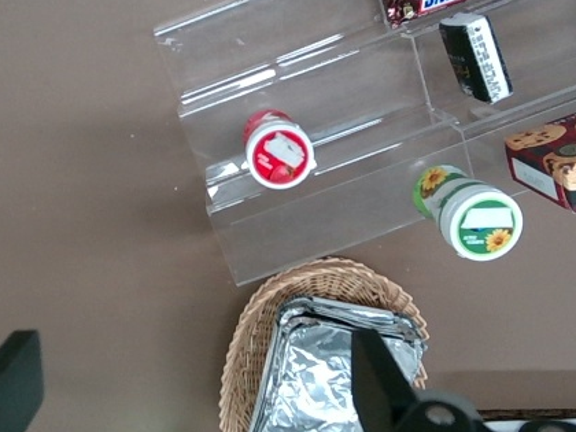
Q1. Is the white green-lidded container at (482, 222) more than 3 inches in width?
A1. No

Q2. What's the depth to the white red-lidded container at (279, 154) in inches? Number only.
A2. 16.2

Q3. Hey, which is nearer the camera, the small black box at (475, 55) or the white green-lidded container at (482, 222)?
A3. white green-lidded container

